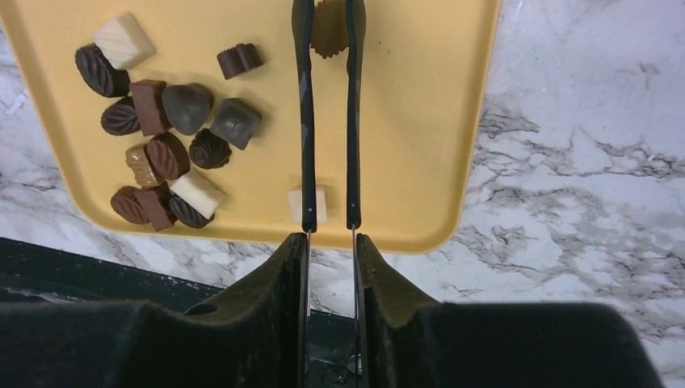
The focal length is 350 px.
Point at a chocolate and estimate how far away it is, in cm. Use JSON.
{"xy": [107, 81], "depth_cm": 23.1}
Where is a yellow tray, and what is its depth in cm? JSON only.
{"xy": [429, 38], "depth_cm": 21.1}
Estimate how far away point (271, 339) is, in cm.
6.8
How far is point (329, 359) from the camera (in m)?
0.36
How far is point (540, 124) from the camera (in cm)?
23.1
